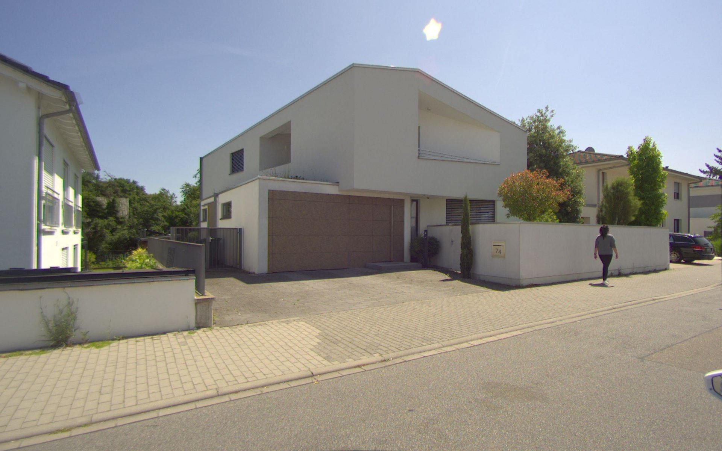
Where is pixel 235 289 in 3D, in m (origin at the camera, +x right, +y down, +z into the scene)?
(-3.03, 1.39, 8.78)

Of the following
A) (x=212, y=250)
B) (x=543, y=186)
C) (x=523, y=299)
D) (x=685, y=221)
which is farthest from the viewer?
(x=685, y=221)

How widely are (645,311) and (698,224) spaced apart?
40376 millimetres

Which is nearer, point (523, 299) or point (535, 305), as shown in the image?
point (535, 305)

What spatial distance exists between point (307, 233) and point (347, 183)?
2066 millimetres

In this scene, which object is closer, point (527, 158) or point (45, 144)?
point (45, 144)

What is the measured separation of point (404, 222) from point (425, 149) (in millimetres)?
3281

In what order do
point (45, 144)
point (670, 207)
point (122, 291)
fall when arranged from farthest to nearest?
1. point (670, 207)
2. point (45, 144)
3. point (122, 291)

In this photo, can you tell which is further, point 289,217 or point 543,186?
point 543,186

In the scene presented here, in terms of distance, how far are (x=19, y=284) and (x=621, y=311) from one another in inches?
384

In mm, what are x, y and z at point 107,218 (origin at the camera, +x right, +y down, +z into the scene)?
(-23520, -861, 34031)

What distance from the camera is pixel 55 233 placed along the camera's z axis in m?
10.8

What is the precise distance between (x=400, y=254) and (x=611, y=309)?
7.88m

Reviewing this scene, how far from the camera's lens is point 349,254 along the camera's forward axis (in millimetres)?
13145

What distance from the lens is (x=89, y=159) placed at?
15.6 meters

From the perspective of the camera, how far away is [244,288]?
8869mm

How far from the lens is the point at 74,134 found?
11189 millimetres

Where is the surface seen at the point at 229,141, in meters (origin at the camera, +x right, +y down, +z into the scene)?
(-7.17, -4.48, 19.80)

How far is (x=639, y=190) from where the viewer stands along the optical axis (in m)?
15.9

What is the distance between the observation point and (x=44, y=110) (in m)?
7.86

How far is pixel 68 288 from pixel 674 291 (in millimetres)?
13097

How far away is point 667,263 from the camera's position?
55.8 feet

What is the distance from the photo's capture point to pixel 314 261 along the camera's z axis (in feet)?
40.7
